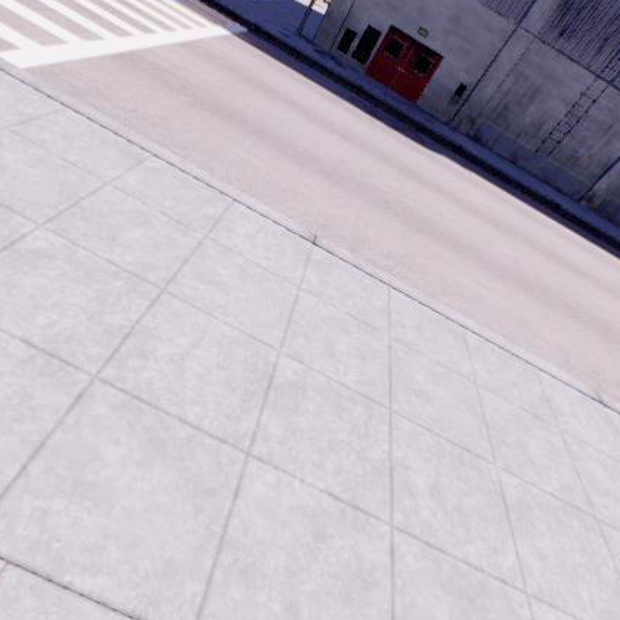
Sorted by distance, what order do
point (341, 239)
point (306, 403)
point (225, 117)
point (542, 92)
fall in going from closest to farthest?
point (306, 403), point (341, 239), point (225, 117), point (542, 92)

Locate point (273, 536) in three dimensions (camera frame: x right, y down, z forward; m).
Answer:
(-0.25, 1.50, 3.16)

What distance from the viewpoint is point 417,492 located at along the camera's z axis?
4140 millimetres

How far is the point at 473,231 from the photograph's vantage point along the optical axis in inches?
487

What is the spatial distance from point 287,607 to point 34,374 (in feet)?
7.22

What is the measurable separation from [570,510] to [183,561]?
4.15 meters

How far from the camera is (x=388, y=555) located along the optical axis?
11.6 feet

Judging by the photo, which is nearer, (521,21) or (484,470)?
(484,470)

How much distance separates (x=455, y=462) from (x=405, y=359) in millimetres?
1317

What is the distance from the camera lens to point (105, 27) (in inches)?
400

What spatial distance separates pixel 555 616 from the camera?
393 centimetres

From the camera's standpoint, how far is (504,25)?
21931 mm

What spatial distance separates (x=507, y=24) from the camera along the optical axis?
21891mm

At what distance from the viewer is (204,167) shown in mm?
7371

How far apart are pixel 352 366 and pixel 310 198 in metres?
4.50

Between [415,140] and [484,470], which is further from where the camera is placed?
[415,140]

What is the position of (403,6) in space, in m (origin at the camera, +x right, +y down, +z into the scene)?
(4.28, -14.11, 21.92)

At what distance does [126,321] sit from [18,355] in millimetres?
890

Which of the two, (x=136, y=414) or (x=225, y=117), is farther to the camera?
(x=225, y=117)

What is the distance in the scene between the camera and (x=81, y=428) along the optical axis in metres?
3.00

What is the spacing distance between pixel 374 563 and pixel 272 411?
4.36 feet

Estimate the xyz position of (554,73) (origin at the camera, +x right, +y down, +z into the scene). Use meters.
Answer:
(11.36, -11.14, 22.73)

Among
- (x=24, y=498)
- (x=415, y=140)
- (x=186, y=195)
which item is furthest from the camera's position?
(x=415, y=140)
